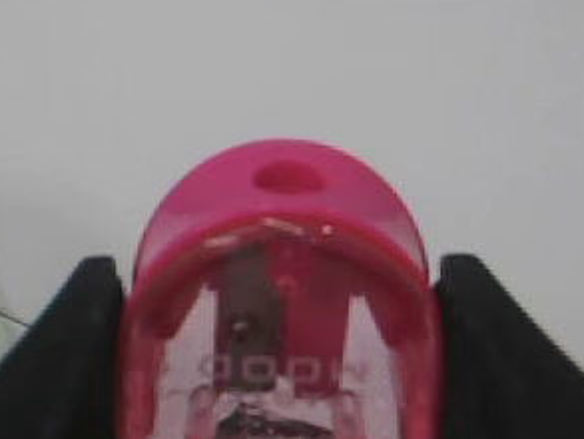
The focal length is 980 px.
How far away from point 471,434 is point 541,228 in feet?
1.215

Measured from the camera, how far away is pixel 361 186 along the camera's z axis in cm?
11.0

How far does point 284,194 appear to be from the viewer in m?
0.106

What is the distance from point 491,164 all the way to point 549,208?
4.0 centimetres

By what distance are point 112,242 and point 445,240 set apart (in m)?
0.147

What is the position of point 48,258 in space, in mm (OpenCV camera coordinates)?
(-103, 16, 421)

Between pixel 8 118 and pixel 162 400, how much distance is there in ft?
1.377

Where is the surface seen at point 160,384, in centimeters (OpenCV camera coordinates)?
(-1.4, 1.7, 10.6)

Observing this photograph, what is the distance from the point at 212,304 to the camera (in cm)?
10.3

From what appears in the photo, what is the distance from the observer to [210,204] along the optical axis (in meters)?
0.106

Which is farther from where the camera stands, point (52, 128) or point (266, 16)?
point (266, 16)

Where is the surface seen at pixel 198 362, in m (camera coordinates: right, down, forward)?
(-0.010, 0.015, 0.105)

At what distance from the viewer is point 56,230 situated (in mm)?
436

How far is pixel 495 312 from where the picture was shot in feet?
0.336

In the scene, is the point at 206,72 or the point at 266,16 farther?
the point at 266,16

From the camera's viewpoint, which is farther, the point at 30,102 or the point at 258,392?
the point at 30,102

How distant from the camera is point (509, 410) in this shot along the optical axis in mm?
86

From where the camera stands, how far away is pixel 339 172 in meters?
0.112

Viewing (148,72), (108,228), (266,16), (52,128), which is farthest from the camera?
(266,16)

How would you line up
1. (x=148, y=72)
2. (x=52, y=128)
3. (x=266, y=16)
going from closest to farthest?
(x=52, y=128)
(x=148, y=72)
(x=266, y=16)

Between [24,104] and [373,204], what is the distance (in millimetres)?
432

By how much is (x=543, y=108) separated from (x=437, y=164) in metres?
0.084

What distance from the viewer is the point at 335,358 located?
104mm
